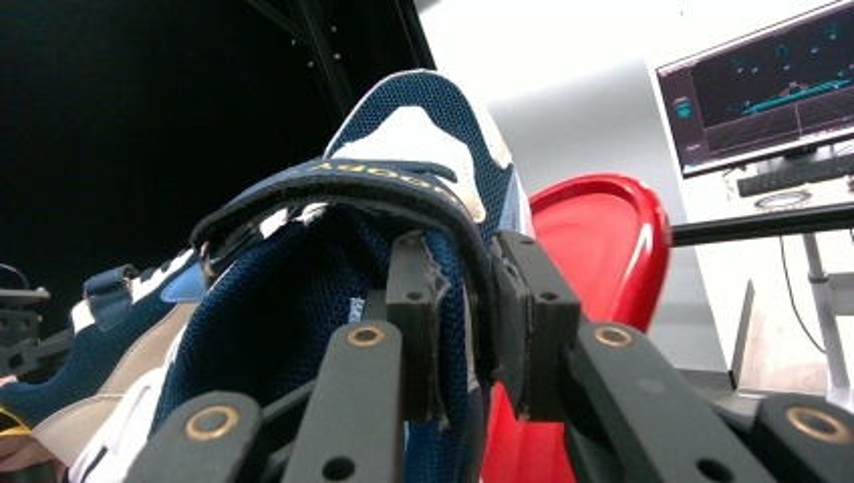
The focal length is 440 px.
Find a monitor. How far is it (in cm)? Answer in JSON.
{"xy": [758, 95], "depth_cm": 124.4}
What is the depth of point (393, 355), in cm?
6.5
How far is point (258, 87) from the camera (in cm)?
133.7
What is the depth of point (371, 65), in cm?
155.3
